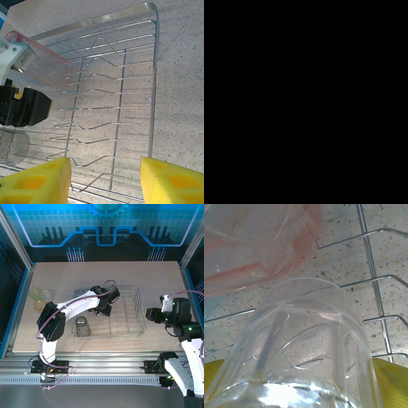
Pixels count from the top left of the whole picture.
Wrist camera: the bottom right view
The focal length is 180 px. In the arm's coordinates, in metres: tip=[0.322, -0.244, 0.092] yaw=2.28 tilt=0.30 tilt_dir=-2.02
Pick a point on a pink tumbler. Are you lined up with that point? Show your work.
Pink tumbler: at (240, 259)
Spot straight below the gripper: (307, 323)
Error right in the image ~ -0.060 m
Error up in the image ~ 0.061 m
Image right, in the arm's axes = (cos(yaw), sin(yaw)) = (cos(2.28), sin(2.28)) = (-0.651, 0.759)
Image up, in the arm's axes = (-sin(yaw), cos(yaw)) = (-0.759, -0.651)
Move = error right * image right + error up * image up = -0.060 * (-0.651, 0.759) + 0.061 * (-0.759, -0.651) = (-0.007, -0.085) m
New position = tip + move = (0.322, -0.244) + (-0.007, -0.085) = (0.315, -0.329) m
Distance to move = sqrt((-0.007)**2 + (-0.085)**2) = 0.085 m
Lined up (within 0.02 m)? 0.085 >= 0.02, so no
